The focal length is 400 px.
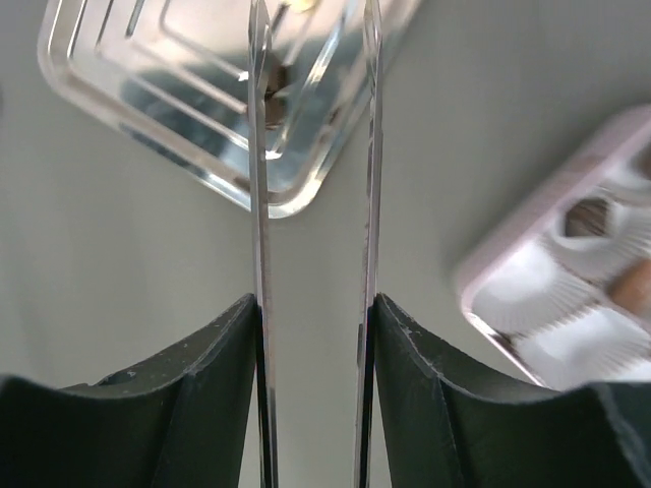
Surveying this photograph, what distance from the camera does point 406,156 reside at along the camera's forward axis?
11.60 inches

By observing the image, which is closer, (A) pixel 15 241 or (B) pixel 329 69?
(B) pixel 329 69

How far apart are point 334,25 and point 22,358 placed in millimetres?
443

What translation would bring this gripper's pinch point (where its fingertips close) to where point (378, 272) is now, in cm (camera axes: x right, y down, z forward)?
(4.6, 0.0, 16.9)

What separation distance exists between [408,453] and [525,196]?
0.247 metres

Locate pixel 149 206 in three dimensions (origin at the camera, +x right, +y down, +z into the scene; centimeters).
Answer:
(-15.3, -3.5, 34.4)

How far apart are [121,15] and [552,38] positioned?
1.046 ft

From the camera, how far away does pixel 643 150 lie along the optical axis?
25.1 centimetres

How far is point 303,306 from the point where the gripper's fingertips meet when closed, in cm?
19.1

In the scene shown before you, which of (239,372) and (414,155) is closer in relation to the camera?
(239,372)

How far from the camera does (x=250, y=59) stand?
0.299 metres

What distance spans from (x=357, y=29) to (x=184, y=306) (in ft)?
0.880

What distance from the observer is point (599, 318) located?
28.4cm

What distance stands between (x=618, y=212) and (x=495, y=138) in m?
0.093

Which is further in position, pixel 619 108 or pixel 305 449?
pixel 305 449

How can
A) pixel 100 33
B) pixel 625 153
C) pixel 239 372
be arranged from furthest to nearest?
pixel 100 33
pixel 625 153
pixel 239 372

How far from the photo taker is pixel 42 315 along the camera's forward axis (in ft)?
1.292

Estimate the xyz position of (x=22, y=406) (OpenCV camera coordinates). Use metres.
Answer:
(-0.026, 0.014, 0.034)

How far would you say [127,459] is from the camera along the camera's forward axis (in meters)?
0.053

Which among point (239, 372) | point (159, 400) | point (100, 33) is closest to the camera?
point (159, 400)

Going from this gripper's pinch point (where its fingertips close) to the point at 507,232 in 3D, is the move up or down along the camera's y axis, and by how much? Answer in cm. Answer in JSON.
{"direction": "up", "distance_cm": 3.0}

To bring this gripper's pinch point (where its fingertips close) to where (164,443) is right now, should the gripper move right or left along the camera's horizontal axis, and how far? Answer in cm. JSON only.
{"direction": "left", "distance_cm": 2.0}

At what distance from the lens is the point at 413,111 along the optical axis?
0.287 m

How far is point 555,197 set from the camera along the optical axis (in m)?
0.249

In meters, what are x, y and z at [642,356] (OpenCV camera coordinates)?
(0.213, 0.073, 0.265)

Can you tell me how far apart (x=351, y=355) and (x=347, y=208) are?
0.125 m

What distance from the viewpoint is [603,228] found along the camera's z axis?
10.46 inches
